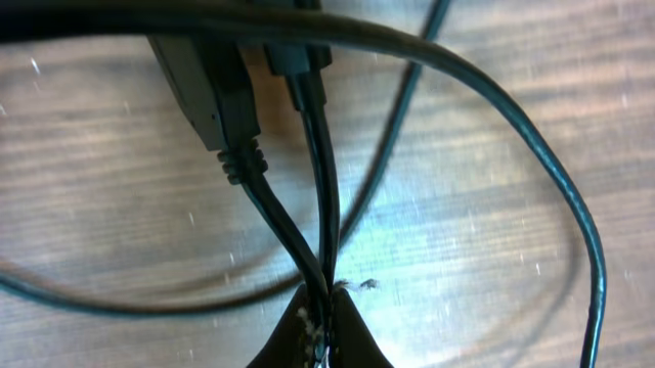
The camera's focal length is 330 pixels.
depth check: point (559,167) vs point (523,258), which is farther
point (523,258)
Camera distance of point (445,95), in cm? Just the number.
10.6
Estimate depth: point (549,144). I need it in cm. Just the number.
11.6
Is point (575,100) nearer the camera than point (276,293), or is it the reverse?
point (575,100)
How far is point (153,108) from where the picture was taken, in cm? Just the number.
10.4
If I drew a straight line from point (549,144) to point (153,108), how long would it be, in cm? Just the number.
13.3
